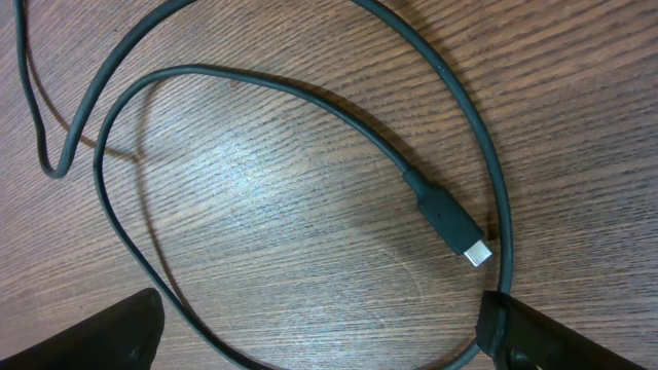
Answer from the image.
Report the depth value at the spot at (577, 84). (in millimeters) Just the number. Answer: 100
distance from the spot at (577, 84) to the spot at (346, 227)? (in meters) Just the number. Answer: 0.092
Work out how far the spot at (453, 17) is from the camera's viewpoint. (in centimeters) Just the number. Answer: 10.9
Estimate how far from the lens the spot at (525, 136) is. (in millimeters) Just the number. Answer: 108
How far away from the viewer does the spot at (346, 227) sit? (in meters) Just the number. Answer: 0.139
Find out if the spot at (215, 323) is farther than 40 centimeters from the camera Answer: No
